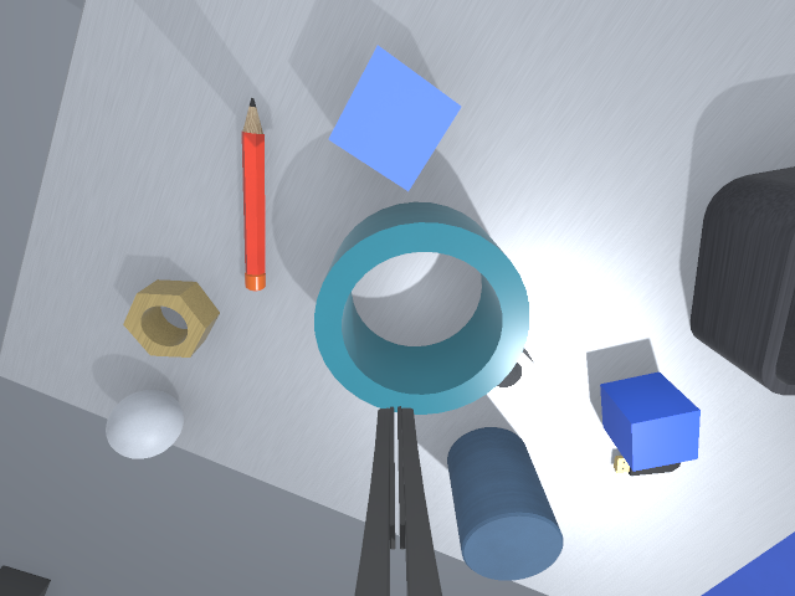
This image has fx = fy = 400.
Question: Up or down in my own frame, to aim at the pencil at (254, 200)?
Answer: Up, in the camera frame.

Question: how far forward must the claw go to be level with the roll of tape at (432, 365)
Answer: It's 88 mm.

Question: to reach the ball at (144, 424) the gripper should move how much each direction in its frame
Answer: About 143 mm to the left, 69 mm down and 79 mm forward.

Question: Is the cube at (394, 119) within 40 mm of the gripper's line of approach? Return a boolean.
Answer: false

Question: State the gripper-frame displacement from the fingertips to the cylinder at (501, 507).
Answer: 58 mm to the right, 103 mm down and 49 mm forward, gripper frame.

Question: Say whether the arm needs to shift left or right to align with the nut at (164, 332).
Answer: From what I can see, left.

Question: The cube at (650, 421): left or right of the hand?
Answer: Right, that's it.

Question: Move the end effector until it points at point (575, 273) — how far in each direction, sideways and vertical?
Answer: Move 105 mm to the right and 9 mm up.

